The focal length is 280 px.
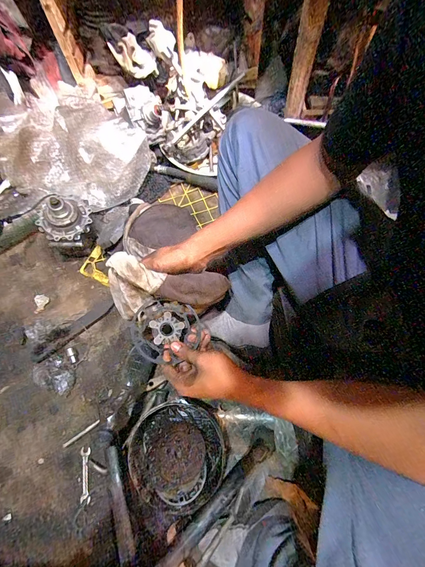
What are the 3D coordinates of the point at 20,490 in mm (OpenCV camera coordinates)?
(-408, 440, 605)

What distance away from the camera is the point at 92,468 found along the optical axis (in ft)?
2.02

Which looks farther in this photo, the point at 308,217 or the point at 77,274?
the point at 77,274

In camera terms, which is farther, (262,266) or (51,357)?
(51,357)

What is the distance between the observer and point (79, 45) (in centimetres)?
88.3

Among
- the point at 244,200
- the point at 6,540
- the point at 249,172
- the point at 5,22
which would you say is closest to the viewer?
the point at 244,200

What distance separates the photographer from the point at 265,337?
24.51 inches

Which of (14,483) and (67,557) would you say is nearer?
(67,557)

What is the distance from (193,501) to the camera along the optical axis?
529 millimetres

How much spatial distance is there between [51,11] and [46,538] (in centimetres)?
126.3

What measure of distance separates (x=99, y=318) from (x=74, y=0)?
869 millimetres

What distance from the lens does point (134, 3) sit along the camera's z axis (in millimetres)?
902

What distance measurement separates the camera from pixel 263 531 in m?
0.48

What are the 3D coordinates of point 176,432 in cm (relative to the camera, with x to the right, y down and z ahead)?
(-7.7, 31.7, 60.5)

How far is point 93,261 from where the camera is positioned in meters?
0.82

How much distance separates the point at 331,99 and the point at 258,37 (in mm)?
307

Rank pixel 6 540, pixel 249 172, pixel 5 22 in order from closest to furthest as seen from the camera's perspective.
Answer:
pixel 249 172
pixel 6 540
pixel 5 22

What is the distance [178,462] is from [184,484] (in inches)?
1.52

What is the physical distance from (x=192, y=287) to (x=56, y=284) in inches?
20.24

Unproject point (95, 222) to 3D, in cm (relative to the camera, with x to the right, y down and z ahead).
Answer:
(-35.8, -18.6, 87.3)

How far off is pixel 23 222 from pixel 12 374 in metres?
0.39

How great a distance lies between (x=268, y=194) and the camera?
0.44 metres

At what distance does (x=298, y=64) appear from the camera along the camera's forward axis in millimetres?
695
